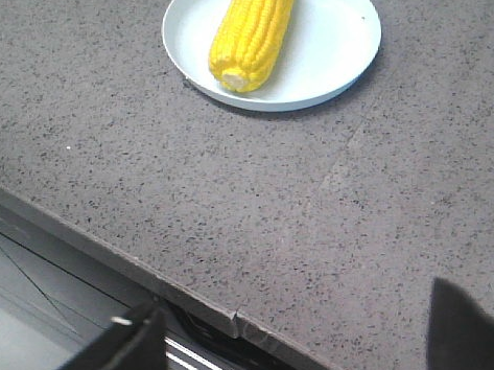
Measured against the claw, the corn located at column 254, row 19 lies left.
Aligning the fingers with the plate located at column 330, row 47, as seen in the wrist camera, takes a vertical move of 3.4 cm up.
The approach-axis offset between the TCP and the corn located at column 254, row 19 is 32.1 cm.
Relative to the jaws, the side-to-side position of the plate located at column 330, row 47 is 2.9 cm right.
The fingertips would draw level with the plate located at column 330, row 47 after a forward move of 37.0 cm.
